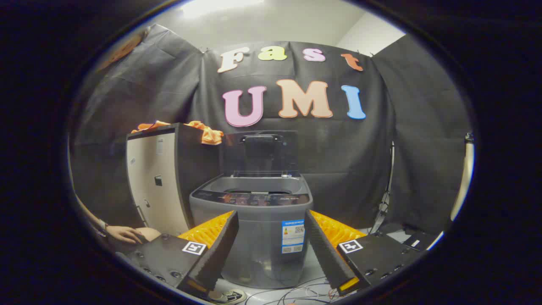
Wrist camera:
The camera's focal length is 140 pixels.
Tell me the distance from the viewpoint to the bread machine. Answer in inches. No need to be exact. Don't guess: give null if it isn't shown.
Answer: null
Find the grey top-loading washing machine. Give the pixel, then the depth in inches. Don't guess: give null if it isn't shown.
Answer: (254,237), 13 inches
